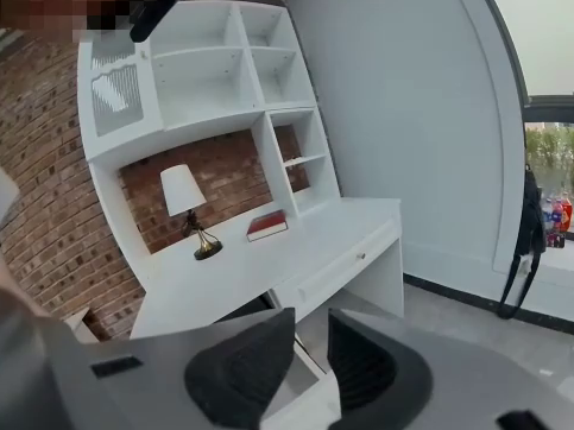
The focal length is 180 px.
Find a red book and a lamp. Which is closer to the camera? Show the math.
Red book: pixel (273, 222), depth ≈ 76.7 cm
Lamp: pixel (183, 195), depth ≈ 59.7 cm
Depths: 59.7 < 76.7
Answer: lamp
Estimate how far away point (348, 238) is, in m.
0.568
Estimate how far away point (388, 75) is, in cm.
75.6
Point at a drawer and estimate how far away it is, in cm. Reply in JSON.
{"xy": [307, 290], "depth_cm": 48.0}
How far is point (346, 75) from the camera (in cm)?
92.8
